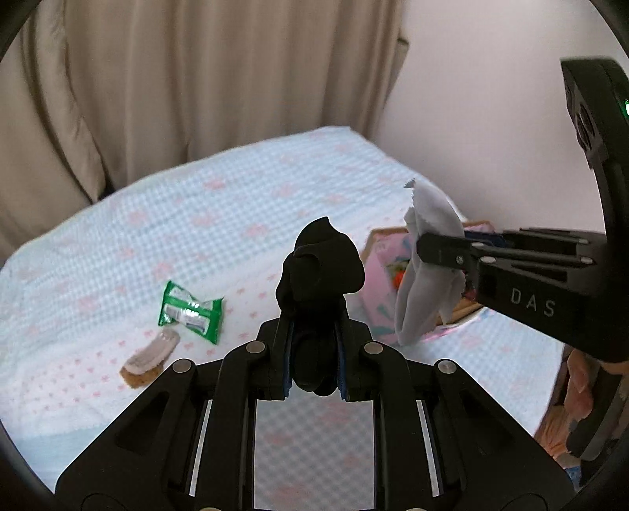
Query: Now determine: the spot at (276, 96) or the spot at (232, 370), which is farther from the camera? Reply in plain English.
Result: The spot at (276, 96) is farther.
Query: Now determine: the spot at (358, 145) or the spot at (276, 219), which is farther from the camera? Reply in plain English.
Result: The spot at (358, 145) is farther.
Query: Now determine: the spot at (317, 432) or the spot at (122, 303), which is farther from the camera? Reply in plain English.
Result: The spot at (122, 303) is farther.
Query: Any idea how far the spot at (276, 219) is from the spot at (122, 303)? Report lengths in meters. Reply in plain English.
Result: Approximately 0.364 m.
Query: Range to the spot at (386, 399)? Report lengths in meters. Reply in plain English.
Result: 0.053 m, roughly.
